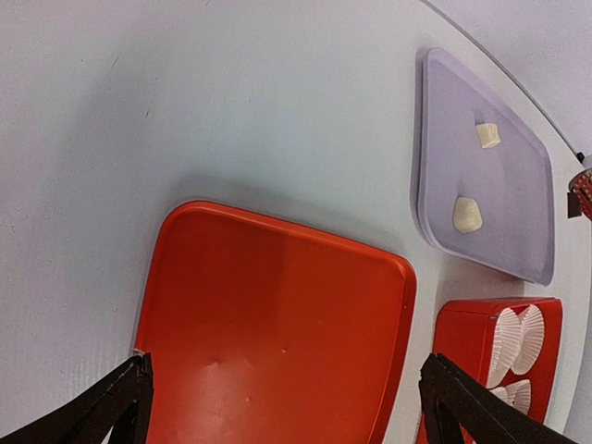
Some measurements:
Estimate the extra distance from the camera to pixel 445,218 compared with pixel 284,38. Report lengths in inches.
1.4
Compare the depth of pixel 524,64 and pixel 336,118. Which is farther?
pixel 524,64
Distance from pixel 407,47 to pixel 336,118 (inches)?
5.7
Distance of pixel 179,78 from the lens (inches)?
7.3
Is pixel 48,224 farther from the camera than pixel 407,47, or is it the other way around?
pixel 407,47
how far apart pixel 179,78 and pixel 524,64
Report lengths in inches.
21.6
